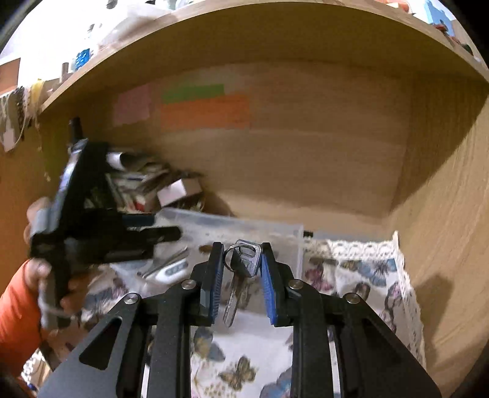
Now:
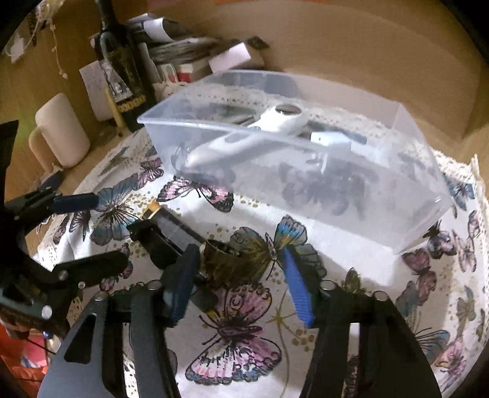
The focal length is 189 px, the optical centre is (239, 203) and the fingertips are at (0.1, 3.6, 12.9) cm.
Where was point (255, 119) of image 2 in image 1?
[189, 249]
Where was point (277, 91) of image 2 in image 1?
[206, 224]
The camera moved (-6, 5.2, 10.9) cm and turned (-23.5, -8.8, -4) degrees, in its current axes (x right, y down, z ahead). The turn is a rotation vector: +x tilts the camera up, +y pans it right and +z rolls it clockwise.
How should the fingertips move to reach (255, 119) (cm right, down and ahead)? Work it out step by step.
Match in image 1: (189, 249)
Lens distortion: too large to triangulate
Estimated depth ≈ 25.5 cm
Right of the camera ≈ 2.3 cm
Down from the camera ≈ -12.2 cm
From the fingertips = (right, down, depth) − fingertips = (2.3, -12.2, 25.5) − (0.1, 3.6, 12.9) = (2.2, -15.8, 12.6) cm
Between the fingers? no
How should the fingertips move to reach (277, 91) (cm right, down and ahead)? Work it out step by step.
Match in image 1: (206, 224)
Lens distortion: too large to triangulate
Estimated depth ≈ 23.0 cm
Right of the camera ≈ 5.3 cm
Down from the camera ≈ -15.8 cm
From the fingertips = (right, down, depth) − fingertips = (5.3, -15.8, 23.0) − (0.1, 3.6, 12.9) = (5.2, -19.4, 10.1) cm
Between the fingers? no
